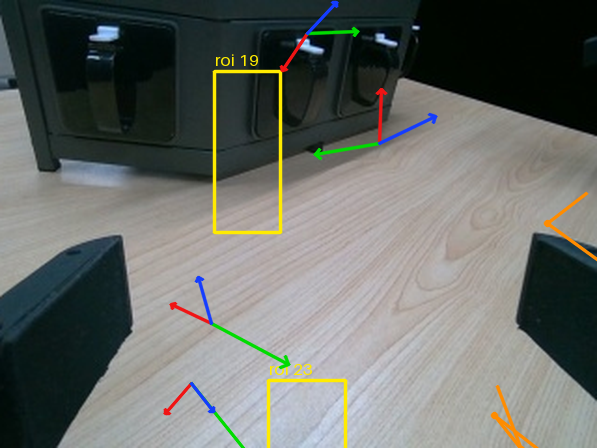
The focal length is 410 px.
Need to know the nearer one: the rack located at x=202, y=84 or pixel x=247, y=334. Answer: Pixel x=247, y=334 is nearer.
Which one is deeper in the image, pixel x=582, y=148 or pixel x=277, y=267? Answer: pixel x=582, y=148
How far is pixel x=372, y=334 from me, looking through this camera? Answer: The camera is 21.8 centimeters from pixel x=372, y=334.
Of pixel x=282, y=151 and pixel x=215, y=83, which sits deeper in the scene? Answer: I think pixel x=282, y=151.
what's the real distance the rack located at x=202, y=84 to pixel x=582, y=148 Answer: 54.5 centimeters
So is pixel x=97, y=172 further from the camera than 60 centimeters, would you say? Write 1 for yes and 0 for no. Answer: 0
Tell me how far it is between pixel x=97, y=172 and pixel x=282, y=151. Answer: Looks like 16.5 centimeters.
